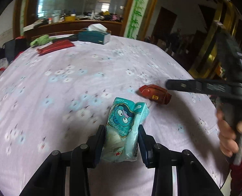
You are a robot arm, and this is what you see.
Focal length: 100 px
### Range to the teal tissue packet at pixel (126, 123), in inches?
4.3 in

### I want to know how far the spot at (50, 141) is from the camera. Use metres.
0.112 m

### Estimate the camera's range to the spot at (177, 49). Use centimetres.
262.1 cm

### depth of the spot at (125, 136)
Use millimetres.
99 mm

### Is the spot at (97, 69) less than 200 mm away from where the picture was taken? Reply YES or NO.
NO

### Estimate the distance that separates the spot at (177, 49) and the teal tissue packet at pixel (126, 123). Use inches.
138.5 in

